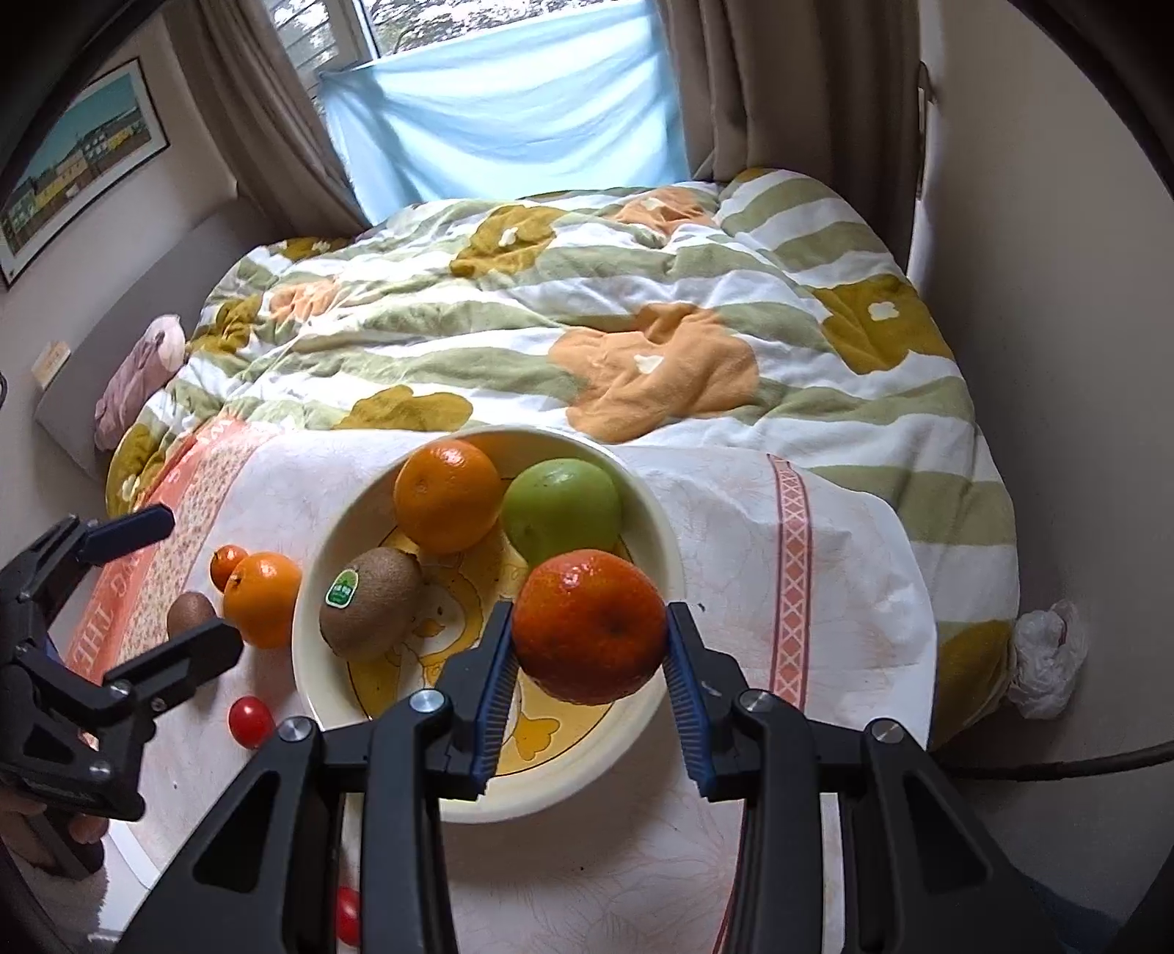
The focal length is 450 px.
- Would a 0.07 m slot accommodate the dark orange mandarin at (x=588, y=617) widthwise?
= yes
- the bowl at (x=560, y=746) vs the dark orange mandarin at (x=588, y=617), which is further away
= bowl
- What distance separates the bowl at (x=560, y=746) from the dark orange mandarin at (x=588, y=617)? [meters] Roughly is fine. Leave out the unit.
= 0.11
